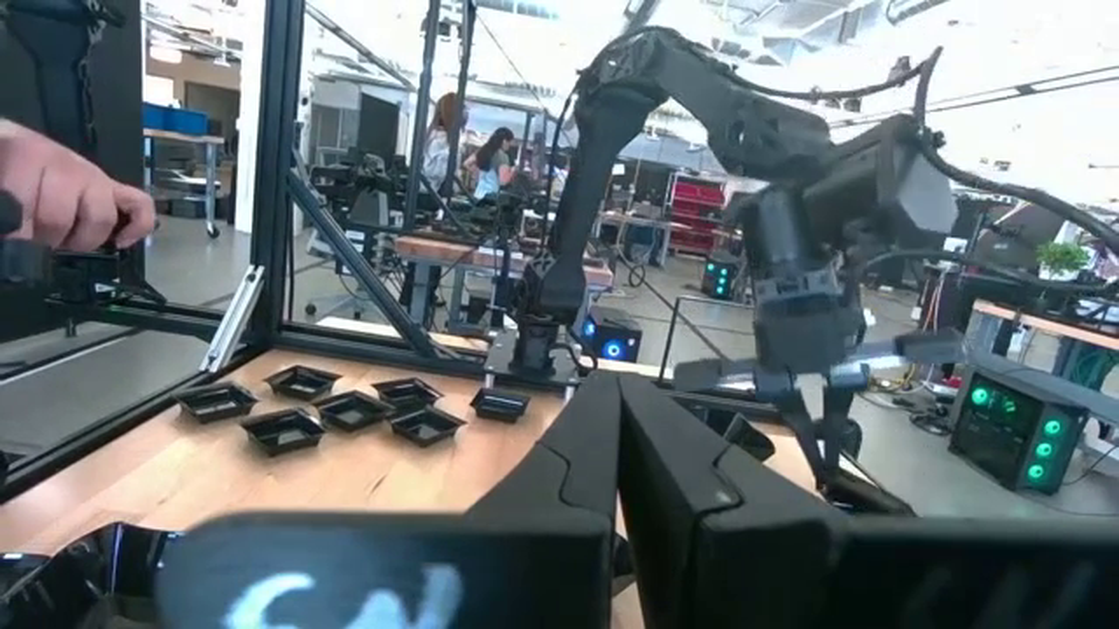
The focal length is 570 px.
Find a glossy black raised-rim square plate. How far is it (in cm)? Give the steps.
Position in the image: (301, 383)
Endpoints: (273, 375), (329, 389)
Span in pixels = √((329 - 273)² + (389 - 375)²) = 58 px
True span ≈ 6.4 cm
Distance from the camera = focal length · true span / span in pixels = 570 · 6.4 / 58 = 62.9 cm
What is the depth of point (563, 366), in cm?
71.5
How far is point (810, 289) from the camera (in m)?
0.385
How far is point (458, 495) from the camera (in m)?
0.448
